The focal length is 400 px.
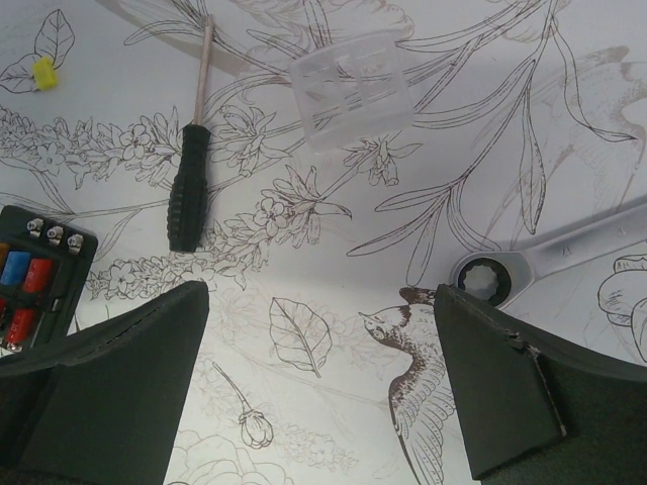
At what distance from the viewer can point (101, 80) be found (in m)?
0.254

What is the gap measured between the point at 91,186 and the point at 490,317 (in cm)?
24.7

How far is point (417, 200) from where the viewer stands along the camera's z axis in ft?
0.720

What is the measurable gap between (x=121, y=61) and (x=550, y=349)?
0.283m

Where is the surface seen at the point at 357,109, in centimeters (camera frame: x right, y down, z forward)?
(1.8, -7.7, 22.7)

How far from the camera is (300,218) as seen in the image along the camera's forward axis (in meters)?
0.228

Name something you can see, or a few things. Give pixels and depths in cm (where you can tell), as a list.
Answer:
- wrench (546,258): 20.2 cm
- clear cover (351,89)
- screwdriver (187,202): 22.2 cm

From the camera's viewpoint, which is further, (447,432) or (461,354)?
(447,432)

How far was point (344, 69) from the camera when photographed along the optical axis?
0.754ft

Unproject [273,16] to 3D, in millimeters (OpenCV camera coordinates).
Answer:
(-32, -138, 239)

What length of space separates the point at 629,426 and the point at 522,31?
0.732 ft

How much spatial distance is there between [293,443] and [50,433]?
0.180 meters

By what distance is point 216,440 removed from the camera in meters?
0.228

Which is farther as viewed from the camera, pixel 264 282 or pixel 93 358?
pixel 264 282

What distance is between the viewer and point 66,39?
0.260 meters

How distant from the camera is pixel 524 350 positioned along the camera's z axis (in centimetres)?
8.8

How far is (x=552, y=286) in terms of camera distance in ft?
0.675

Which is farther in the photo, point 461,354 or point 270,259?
point 270,259
